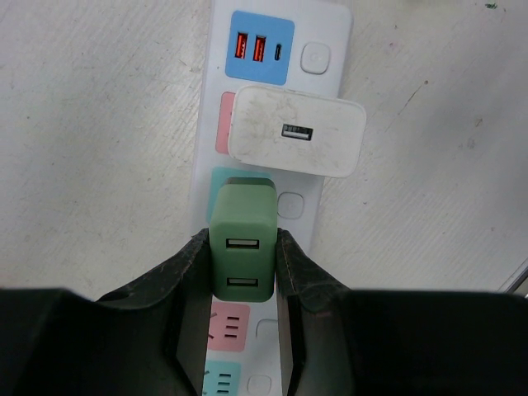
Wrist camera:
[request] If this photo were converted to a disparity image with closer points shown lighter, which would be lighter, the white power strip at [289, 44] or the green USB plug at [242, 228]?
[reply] the green USB plug
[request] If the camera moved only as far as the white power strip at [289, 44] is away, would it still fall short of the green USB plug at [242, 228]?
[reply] no
